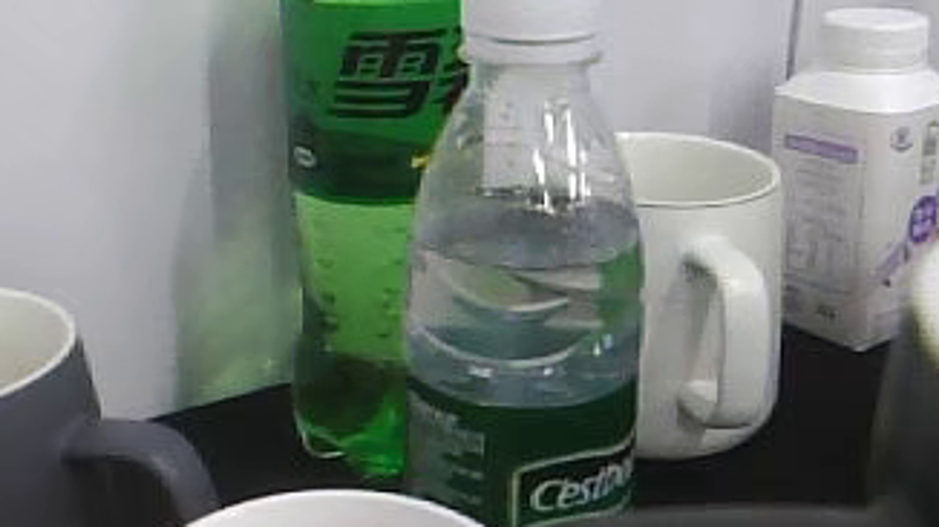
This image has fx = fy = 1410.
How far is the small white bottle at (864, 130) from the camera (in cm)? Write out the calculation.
Real size ≈ 12.6 cm
Edges: (848, 347), (874, 11)
Size in the image = sqrt((874 - 848)^2 + (347 - 11)^2) = 337 px
Depth = focal length * real size / size in the image = 1410 * 12.6 / 337 = 52.7 cm
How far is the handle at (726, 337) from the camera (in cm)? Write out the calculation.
Real size ≈ 5.4 cm
Edges: (723, 428), (730, 244)
Size in the image = sqrt((730 - 723)^2 + (428 - 244)^2) = 184 px
Depth = focal length * real size / size in the image = 1410 * 5.4 / 184 = 41.4 cm
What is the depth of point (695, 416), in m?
0.43
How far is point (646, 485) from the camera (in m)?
0.43
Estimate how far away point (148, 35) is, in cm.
43.3
